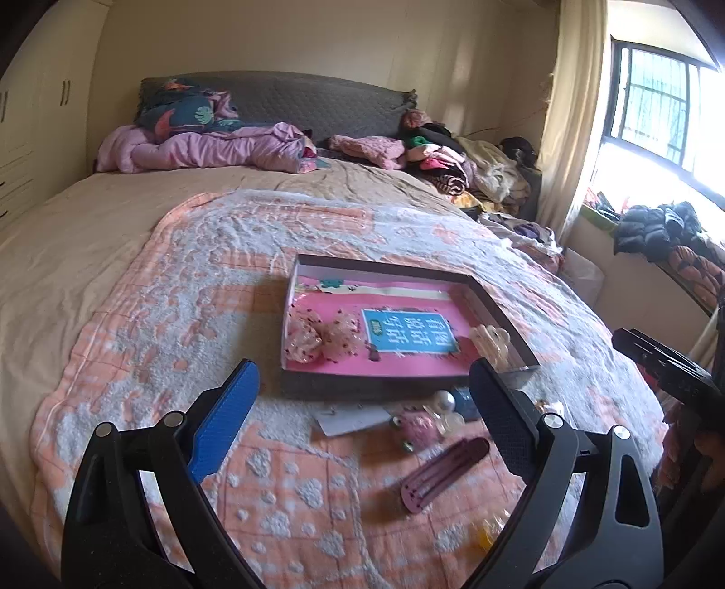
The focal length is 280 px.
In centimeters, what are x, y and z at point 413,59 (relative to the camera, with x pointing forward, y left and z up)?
(170.8, -42.9, 189.6)

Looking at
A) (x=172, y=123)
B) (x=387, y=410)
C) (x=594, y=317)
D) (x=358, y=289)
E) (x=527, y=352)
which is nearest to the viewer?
(x=387, y=410)

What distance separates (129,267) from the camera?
347 millimetres

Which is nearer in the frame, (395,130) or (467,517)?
(467,517)

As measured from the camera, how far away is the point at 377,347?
12.47 inches

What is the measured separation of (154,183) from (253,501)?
1.100m

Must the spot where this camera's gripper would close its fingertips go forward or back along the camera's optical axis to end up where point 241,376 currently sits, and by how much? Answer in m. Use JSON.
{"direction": "back", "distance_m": 0.038}

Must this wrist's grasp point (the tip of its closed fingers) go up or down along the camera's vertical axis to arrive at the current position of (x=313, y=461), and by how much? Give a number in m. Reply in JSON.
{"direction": "down", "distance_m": 0.104}

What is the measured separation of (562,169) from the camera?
1.378 m

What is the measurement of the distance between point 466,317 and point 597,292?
1.556 meters

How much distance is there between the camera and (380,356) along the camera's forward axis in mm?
306

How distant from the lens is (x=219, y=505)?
137mm

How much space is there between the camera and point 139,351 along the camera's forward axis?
23.2 centimetres

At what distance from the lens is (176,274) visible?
36.2 centimetres

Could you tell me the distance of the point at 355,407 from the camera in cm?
24.8

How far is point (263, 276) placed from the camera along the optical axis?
1.329 feet

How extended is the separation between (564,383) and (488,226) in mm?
1310

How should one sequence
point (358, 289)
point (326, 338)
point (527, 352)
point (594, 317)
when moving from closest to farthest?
1. point (326, 338)
2. point (527, 352)
3. point (358, 289)
4. point (594, 317)

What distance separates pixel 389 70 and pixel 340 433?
242.8 centimetres

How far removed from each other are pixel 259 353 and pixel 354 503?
178 mm

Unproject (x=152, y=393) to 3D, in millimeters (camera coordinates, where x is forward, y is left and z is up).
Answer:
(198, 199, -100)

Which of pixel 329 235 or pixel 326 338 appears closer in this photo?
pixel 326 338

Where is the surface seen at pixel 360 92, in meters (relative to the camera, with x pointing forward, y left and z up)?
(1.683, 0.009, 1.439)

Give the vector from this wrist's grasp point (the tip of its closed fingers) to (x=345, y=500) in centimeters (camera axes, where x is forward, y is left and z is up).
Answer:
(3.8, 1.2, -12.8)

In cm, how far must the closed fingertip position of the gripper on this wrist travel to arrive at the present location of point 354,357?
17.3

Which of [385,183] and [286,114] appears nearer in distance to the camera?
[385,183]

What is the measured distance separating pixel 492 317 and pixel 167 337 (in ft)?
1.450
